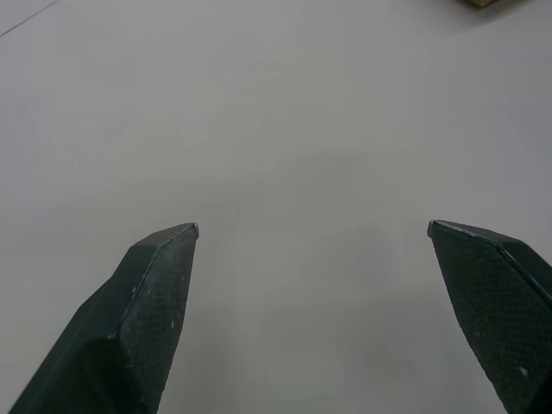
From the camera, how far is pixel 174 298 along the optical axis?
0.080 metres

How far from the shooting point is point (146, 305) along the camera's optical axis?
0.210 ft

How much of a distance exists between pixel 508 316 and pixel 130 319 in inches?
2.85

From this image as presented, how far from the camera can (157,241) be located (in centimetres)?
7.8

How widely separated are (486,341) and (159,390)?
0.071 m

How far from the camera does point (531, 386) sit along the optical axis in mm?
61

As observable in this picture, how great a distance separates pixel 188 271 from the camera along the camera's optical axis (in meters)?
0.095

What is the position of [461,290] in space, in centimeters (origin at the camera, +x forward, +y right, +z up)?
(8.5, 4.7, -2.1)

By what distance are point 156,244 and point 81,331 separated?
0.076 feet

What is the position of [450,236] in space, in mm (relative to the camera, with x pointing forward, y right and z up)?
(91, 47, -8)

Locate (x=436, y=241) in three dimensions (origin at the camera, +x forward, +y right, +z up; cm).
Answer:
(9.8, 4.7, -1.0)

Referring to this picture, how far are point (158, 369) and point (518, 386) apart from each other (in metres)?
0.070

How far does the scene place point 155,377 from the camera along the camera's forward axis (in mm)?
67

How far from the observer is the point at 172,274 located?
7.9cm

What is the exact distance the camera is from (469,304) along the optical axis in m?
0.081

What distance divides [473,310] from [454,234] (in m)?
0.019

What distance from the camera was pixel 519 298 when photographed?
6.4 cm

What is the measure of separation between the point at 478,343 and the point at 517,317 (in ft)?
0.052
